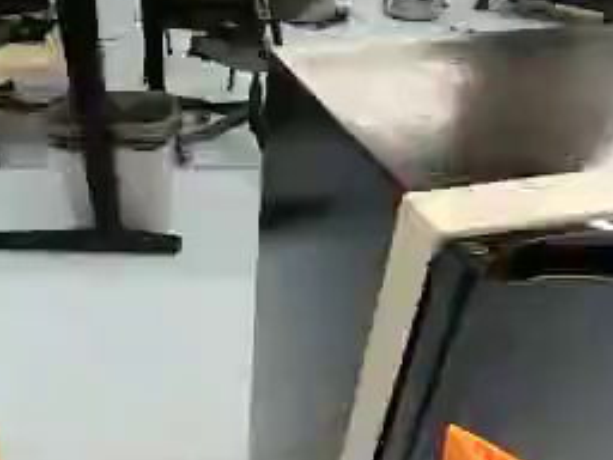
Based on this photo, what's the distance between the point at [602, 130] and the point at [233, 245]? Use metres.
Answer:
1.27 m
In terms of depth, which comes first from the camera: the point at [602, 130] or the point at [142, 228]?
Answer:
the point at [602, 130]
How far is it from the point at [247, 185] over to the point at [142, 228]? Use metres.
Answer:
0.46 m
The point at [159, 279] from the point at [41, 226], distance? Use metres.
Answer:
0.48 m
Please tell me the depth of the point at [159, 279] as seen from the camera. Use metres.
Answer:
1.54 m
